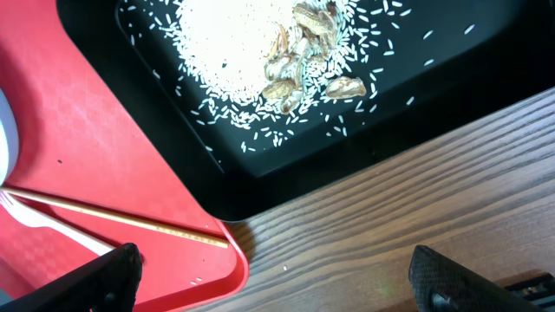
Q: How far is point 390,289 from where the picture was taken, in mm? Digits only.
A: 281
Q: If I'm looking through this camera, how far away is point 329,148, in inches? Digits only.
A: 8.7
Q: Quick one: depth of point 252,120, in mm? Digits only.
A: 218
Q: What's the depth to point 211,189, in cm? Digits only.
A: 22.5
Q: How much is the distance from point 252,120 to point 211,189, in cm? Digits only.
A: 6.4
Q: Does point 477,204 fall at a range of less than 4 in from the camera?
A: No
